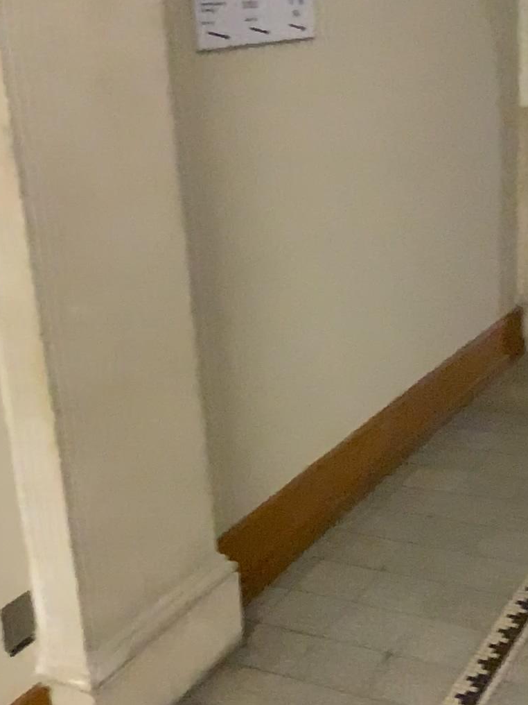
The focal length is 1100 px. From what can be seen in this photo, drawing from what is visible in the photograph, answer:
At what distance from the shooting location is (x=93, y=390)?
7.82 ft

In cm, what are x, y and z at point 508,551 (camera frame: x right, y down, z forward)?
(75, 61, 334)

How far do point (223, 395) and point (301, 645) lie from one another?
718 mm

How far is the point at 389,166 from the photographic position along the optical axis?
3.91m

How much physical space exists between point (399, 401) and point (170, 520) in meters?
1.62

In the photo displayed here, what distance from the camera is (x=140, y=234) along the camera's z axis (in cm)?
248

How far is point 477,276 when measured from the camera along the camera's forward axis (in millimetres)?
4765

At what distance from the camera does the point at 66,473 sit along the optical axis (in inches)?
91.9

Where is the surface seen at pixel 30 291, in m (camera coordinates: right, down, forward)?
(-0.47, -0.12, 2.21)

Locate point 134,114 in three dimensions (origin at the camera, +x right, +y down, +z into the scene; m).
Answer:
(-0.28, -0.52, 2.42)

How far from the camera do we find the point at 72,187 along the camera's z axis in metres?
2.26

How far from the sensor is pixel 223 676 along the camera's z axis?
9.23ft

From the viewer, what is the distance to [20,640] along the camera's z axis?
2.41 meters

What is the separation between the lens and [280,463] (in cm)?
341
